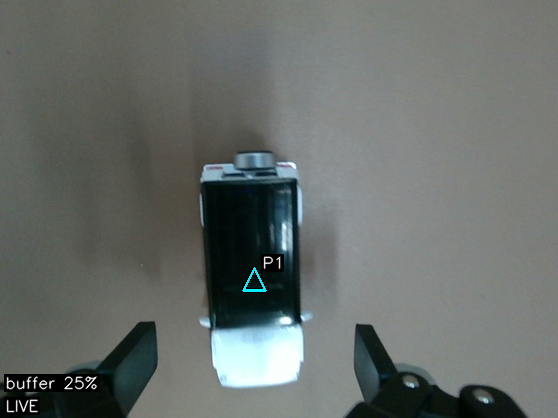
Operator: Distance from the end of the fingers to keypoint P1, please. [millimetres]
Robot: About 28 mm from keypoint P1.
